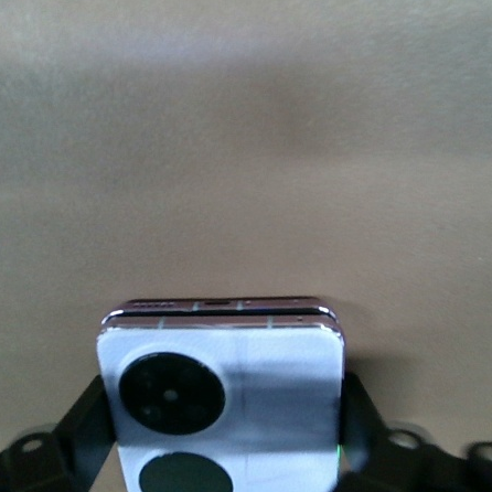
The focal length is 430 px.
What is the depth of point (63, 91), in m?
0.12
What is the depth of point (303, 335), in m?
0.12
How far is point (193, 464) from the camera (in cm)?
14.1
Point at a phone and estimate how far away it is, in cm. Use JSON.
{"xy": [221, 394], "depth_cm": 13.0}
